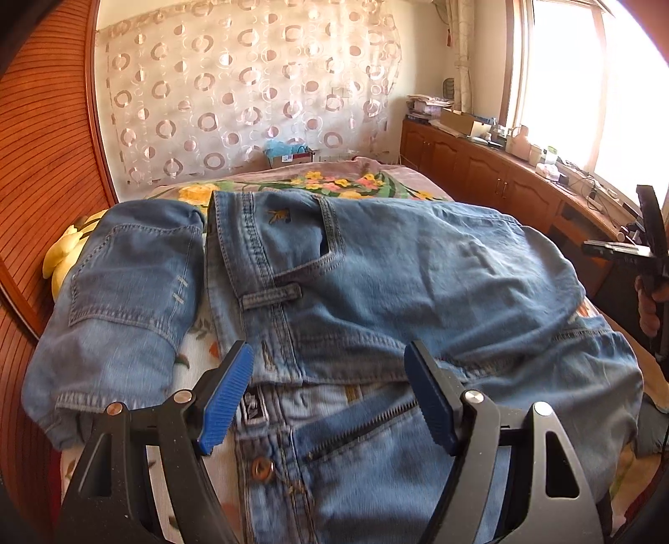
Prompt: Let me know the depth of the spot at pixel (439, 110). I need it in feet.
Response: 4.9 feet

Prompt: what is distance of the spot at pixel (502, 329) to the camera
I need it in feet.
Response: 0.6 feet

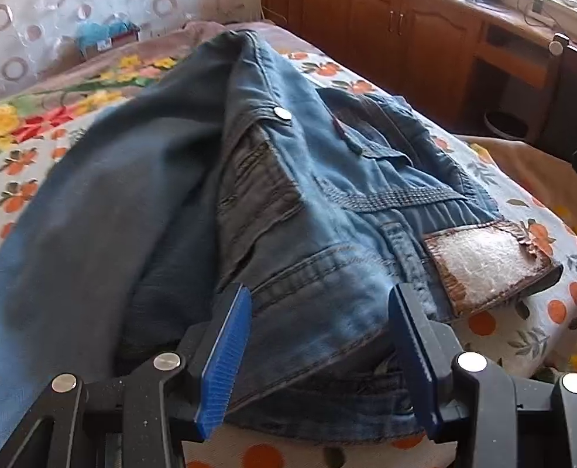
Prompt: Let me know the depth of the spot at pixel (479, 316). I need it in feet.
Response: 0.7 feet

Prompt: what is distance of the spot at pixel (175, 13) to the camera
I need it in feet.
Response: 5.4 feet

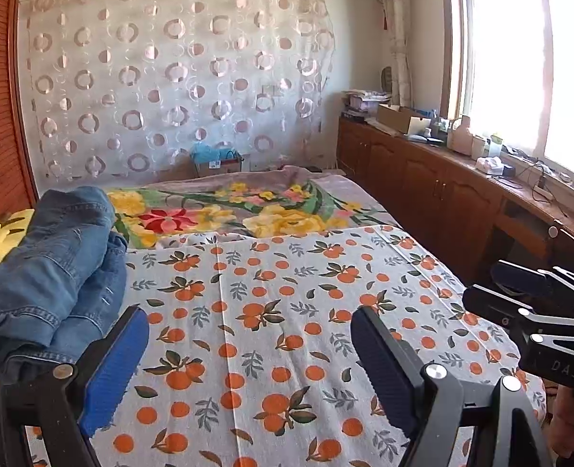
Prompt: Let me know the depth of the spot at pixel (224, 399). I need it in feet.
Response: 0.8 feet

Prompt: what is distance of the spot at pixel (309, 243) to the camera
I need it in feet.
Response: 1.7 feet

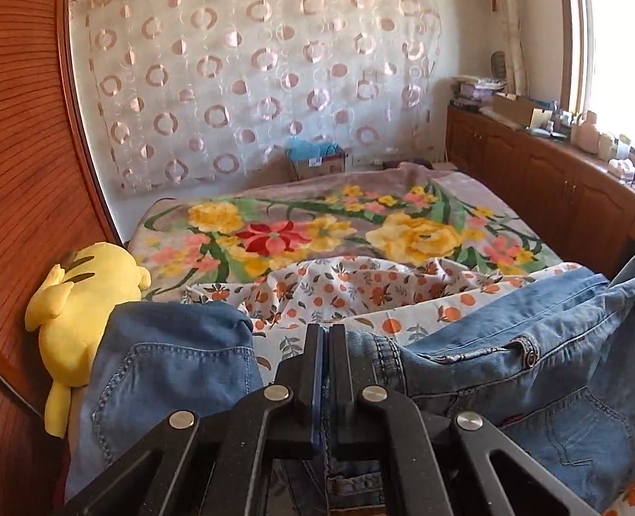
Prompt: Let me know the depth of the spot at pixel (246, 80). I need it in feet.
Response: 4.9 feet

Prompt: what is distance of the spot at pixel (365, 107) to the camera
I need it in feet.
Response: 5.6 feet

